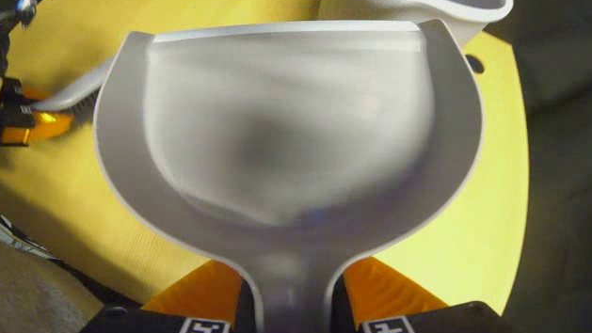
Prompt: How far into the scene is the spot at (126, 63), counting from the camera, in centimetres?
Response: Its depth is about 15.2 centimetres.

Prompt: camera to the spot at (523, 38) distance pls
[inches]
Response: Estimated at 18.9 inches.

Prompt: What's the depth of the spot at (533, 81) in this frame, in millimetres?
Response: The spot at (533, 81) sits about 506 millimetres away.

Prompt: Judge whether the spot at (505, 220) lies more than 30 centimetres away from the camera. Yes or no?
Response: yes

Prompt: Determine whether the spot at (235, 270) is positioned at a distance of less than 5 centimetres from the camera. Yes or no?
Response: no

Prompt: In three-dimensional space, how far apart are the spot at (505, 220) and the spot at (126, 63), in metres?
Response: Somewhere around 0.564 metres.

